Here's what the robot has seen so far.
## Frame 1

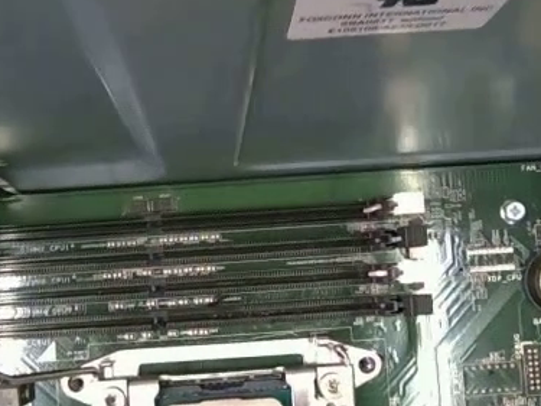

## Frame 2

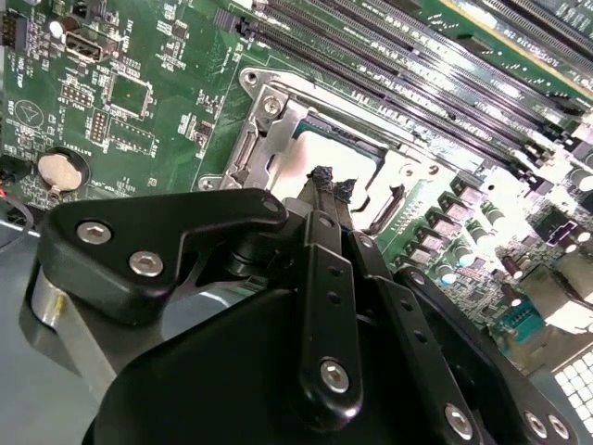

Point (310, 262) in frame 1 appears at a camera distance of 186mm.
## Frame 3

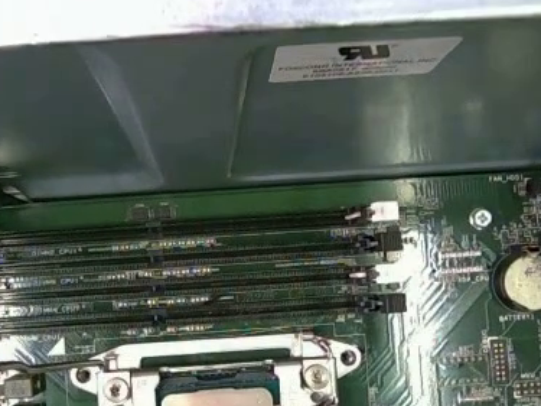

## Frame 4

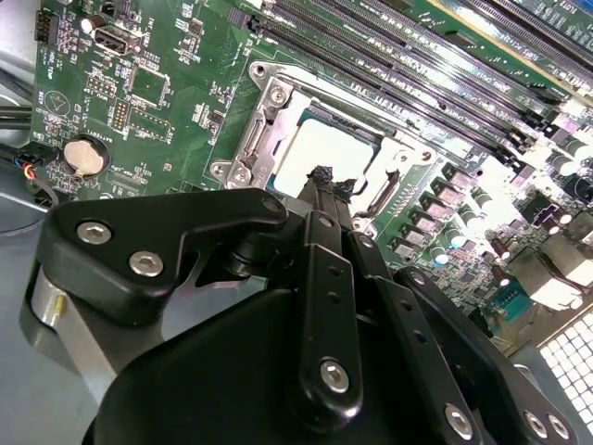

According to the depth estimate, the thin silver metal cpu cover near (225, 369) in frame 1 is 178mm from the camera.
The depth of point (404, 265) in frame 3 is 211mm.
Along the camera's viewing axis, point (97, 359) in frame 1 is 176mm out.
